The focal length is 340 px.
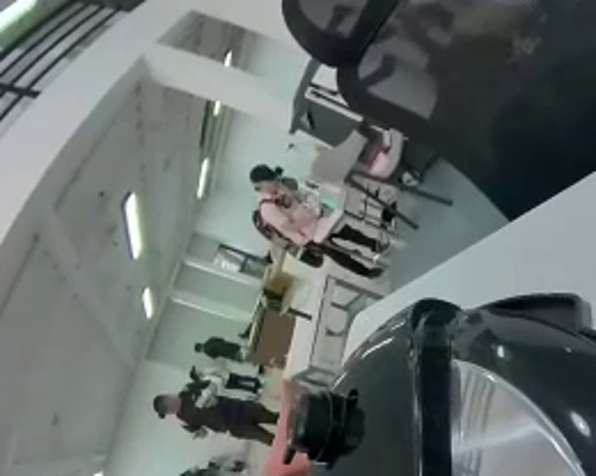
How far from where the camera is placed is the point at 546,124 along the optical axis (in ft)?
1.70

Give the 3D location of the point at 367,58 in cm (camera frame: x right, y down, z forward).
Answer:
(11.7, -32.2, 61.0)

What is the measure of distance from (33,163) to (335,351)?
2.42 m

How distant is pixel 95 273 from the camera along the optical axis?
153.08 inches

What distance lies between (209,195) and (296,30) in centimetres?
515.9

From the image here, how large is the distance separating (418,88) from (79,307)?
422.0cm

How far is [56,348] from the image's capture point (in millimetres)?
3214

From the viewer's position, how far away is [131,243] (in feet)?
13.81

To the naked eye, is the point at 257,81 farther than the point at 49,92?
Yes

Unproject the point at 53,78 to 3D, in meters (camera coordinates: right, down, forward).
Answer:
(-2.086, -1.501, 2.756)

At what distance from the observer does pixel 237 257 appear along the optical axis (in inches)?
207.78

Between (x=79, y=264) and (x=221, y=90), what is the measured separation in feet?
6.83

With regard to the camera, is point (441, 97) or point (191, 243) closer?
point (441, 97)

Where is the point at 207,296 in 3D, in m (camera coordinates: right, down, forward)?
(-1.355, 0.830, 5.054)

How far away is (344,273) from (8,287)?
264.6 cm

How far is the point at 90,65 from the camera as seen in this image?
8.773ft

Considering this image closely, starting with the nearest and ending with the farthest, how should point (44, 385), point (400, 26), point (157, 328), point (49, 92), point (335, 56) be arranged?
point (400, 26), point (335, 56), point (49, 92), point (44, 385), point (157, 328)

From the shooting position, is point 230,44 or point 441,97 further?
point 230,44

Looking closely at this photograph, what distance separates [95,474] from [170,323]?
8.037 feet

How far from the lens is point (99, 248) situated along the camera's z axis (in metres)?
3.87

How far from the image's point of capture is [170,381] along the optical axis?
14.667 ft

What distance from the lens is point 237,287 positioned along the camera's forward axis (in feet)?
17.25

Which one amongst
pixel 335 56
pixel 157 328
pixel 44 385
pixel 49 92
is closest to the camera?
pixel 335 56
